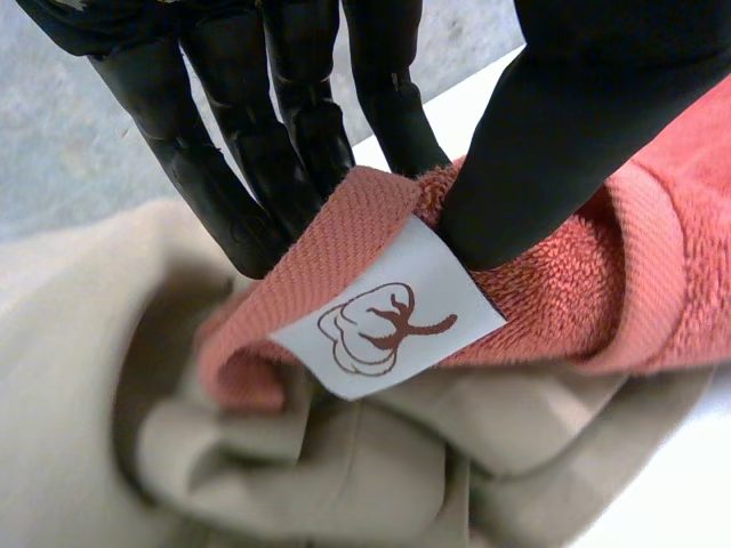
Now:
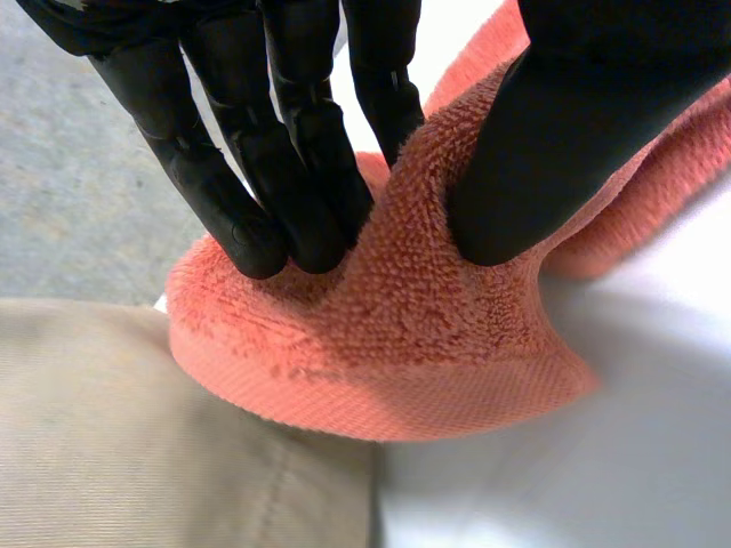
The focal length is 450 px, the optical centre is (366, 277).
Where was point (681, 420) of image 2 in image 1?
out of view
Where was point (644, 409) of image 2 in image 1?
out of view
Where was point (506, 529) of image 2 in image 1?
out of view
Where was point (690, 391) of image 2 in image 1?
out of view
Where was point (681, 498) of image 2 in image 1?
out of view
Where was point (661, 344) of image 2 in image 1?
out of view
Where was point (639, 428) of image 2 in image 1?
out of view
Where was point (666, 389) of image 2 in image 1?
out of view
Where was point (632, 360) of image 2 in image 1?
out of view
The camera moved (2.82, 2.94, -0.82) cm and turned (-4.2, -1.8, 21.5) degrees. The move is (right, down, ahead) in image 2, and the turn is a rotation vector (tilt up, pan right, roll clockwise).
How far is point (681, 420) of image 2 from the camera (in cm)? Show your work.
Same point in image 1: out of view, so can't triangulate
Estimated depth ~ 12.8 cm
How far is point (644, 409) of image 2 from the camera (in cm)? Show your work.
Same point in image 1: out of view, so can't triangulate
Estimated depth ~ 13.5 cm
